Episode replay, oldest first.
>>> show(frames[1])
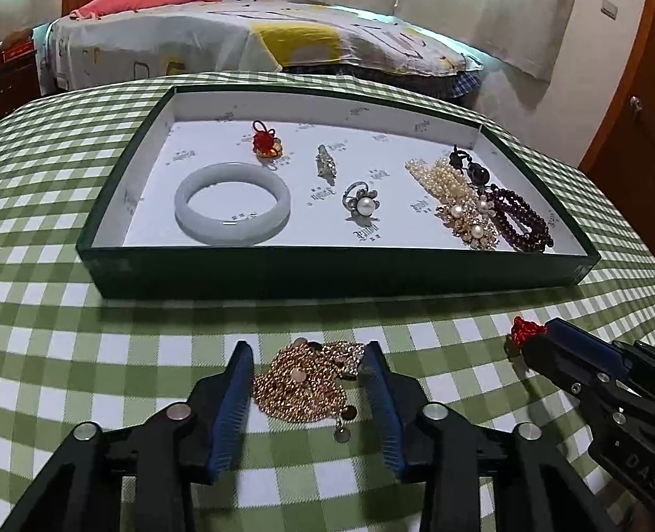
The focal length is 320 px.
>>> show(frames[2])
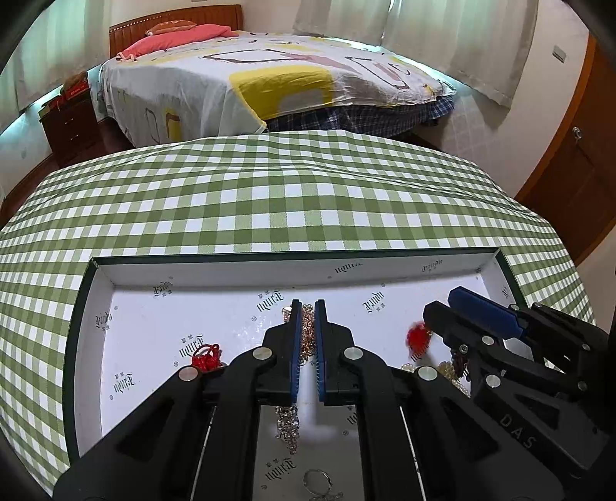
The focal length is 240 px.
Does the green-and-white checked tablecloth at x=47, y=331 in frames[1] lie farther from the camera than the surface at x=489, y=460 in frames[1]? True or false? True
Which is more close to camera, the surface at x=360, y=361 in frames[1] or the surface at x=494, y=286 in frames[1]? The surface at x=360, y=361 in frames[1]
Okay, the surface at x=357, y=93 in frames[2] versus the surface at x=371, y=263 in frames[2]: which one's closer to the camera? The surface at x=371, y=263 in frames[2]
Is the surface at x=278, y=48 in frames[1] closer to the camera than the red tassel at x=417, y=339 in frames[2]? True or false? False
